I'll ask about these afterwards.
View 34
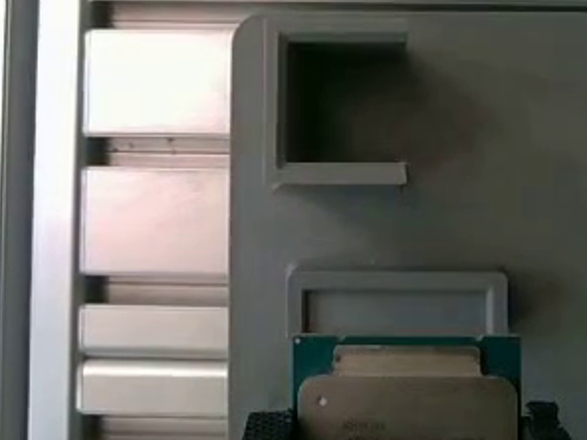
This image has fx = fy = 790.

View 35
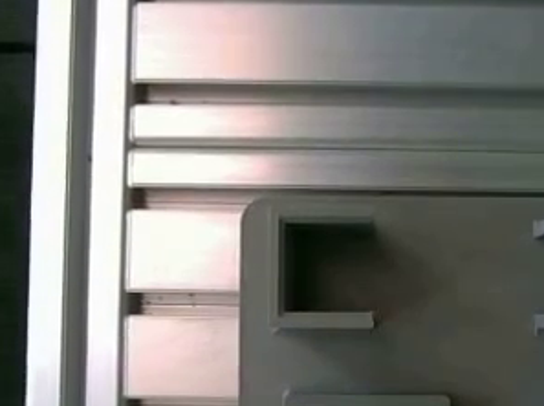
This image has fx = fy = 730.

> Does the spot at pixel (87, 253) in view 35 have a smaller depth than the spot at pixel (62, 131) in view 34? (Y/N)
N
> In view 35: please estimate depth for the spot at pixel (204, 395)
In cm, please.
27 centimetres
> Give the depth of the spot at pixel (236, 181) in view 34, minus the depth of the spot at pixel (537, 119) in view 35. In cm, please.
-5 centimetres
